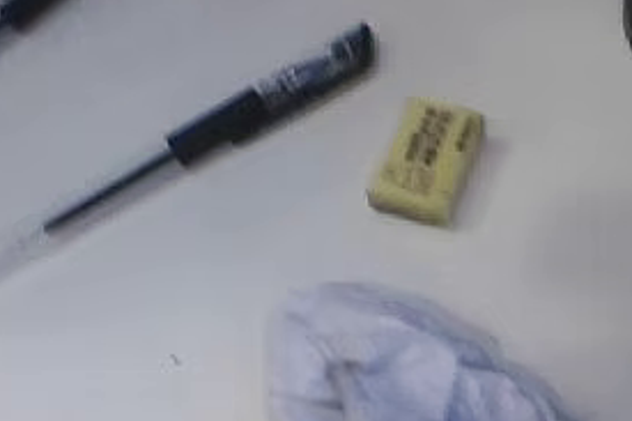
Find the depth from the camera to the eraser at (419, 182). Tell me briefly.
It's roughly 11.7 in from the lens.
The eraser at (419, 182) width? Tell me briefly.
0.8 in
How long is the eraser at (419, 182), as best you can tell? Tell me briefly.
Somewhere around 1.3 in.
